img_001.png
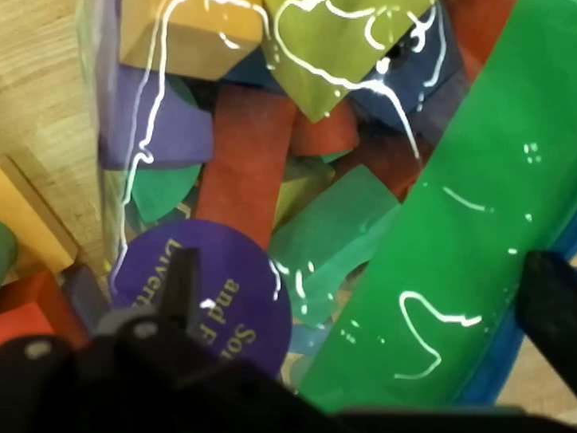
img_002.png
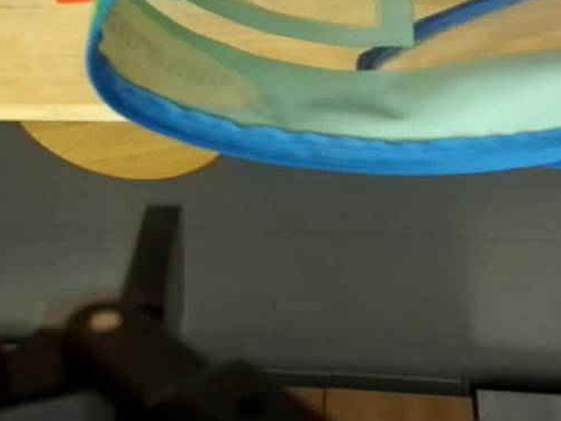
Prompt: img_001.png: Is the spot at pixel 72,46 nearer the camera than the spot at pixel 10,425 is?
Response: nope

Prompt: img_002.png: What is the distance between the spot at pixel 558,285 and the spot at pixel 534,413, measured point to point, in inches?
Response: 19.2 inches

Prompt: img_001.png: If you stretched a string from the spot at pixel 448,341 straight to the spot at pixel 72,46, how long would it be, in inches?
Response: 10.1 inches

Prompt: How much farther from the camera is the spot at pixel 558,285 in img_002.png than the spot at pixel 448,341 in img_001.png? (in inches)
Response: 75.9 inches

